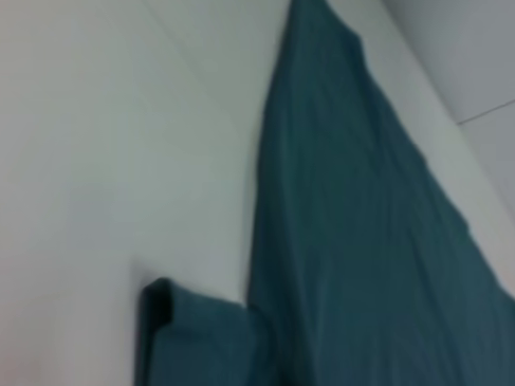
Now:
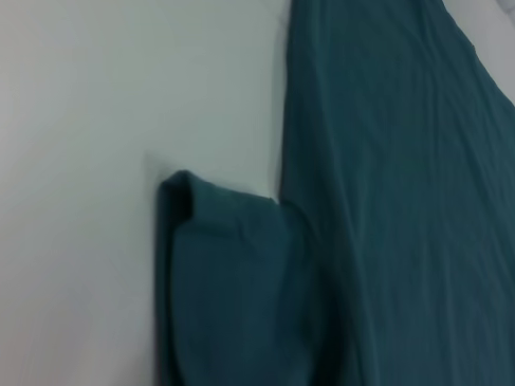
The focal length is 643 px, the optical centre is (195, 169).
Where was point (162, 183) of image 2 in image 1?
[145, 288]
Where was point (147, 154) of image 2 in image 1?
[133, 262]
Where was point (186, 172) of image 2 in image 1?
[167, 280]
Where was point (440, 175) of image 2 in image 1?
[392, 280]
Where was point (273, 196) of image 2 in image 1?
[241, 300]
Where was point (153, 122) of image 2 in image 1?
[140, 231]
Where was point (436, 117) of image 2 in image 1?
[389, 225]
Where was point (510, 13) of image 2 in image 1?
[461, 125]
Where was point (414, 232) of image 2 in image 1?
[366, 335]
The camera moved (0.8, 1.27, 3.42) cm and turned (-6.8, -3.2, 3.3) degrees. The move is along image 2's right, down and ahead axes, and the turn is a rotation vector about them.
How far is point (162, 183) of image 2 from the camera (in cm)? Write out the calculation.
Same point in image 1: (145, 288)
Lens distortion: small
Without the rotation = (145, 288) rotated by (6.8, 3.2, -3.3) degrees = (186, 212)
Shift in y = 212 - 183 = 29 px
Pixels from centre = 212 - 169 = 43 px
Depth = (focal length * move down - pixels from centre * move ahead) / shift = (643 * 1.27 - 43 * 3.42) / 29 = (816.61 - 147.06) / 29 = 669.55 / 29 = 23.1 cm
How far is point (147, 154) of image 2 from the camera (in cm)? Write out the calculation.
Same point in image 1: (133, 262)
Lens distortion: small
Without the rotation = (133, 262) rotated by (6.8, 3.2, -3.3) degrees = (173, 187)
Shift in y = 187 - 154 = 33 px
Pixels from centre = 187 - 169 = 18 px
Depth = (focal length * move down - pixels from centre * move ahead) / shift = (643 * 1.27 - 18 * 3.42) / 33 = (816.61 - 61.56) / 33 = 755.05 / 33 = 22.9 cm
